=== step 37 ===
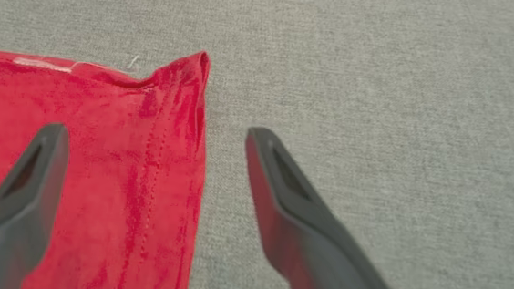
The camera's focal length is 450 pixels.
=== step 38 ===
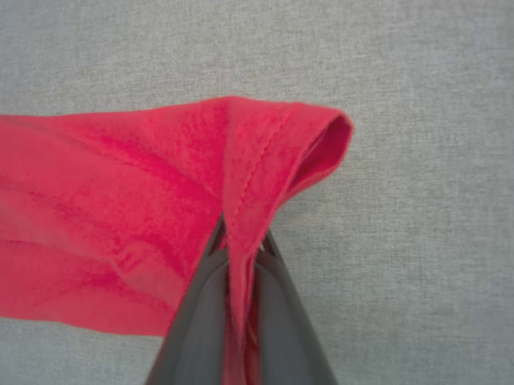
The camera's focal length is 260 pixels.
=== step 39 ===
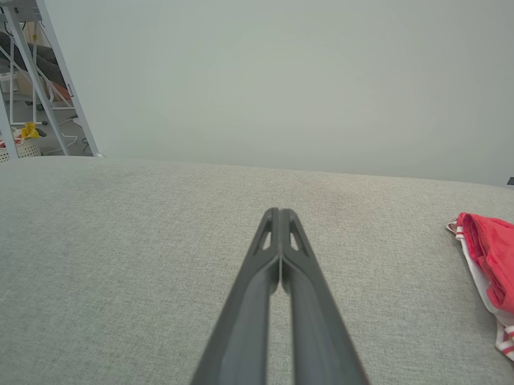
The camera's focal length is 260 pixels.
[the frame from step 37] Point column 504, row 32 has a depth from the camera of 27.3 cm.
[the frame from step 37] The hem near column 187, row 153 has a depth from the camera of 17.5 cm.
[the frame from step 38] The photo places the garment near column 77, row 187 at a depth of 14.8 cm.
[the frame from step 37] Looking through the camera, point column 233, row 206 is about 17.1 cm away.
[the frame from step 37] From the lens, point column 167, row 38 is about 21.8 cm away.
